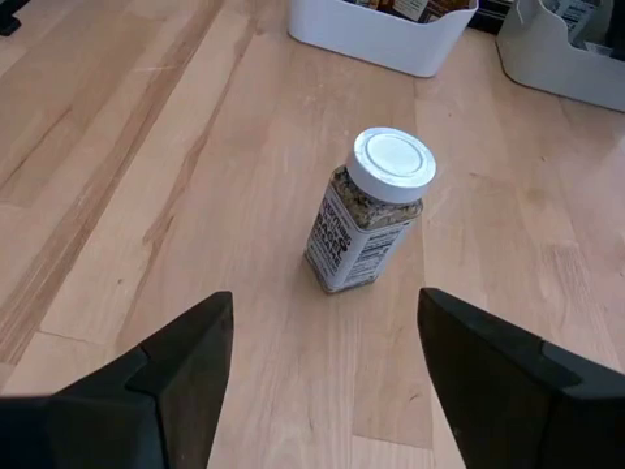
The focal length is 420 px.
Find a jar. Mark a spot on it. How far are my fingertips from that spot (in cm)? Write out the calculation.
Where the fingertips would meet: pixel (322, 308), depth ≈ 10.9 cm
Jar: pixel (373, 202), depth ≈ 22.0 cm
Ahead = object depth - fingertip depth = 22.0 - 10.9 = 11.1 cm
Right of the fingertips ≈ 3.7 cm
Down from the fingertips ≈ -3.6 cm
Total distance = √(ahead² + right² + down²) = √(11.1² + 3.7² + (-3.6)²) = 12.2 cm
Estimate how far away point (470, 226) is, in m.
0.347
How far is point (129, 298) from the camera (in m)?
0.259
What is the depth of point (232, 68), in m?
0.424
